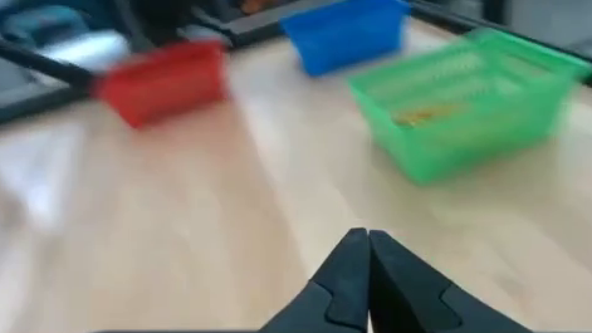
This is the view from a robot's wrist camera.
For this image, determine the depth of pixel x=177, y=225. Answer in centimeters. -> 34.1 cm
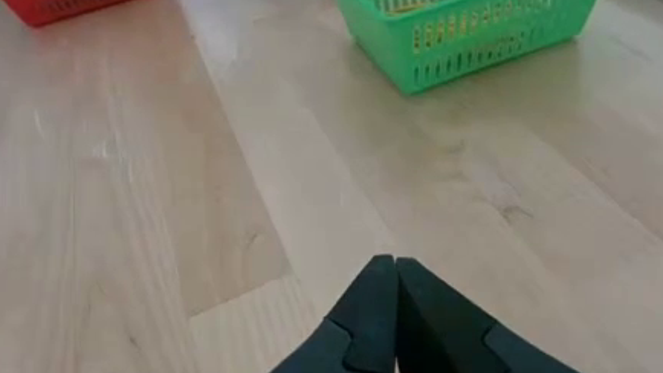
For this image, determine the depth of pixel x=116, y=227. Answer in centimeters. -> 25.3 cm
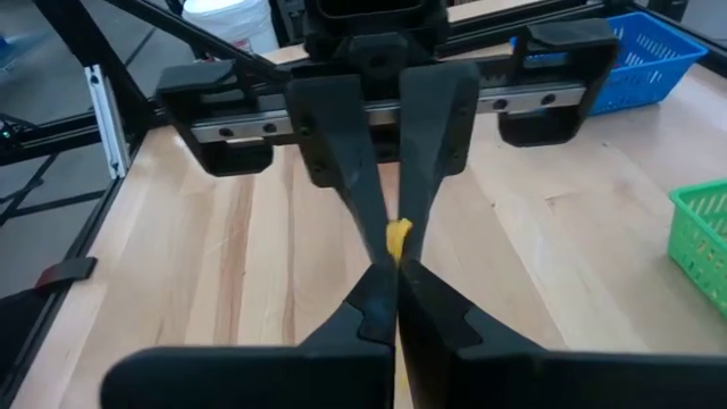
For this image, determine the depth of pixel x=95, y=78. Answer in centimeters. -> 48.4 cm
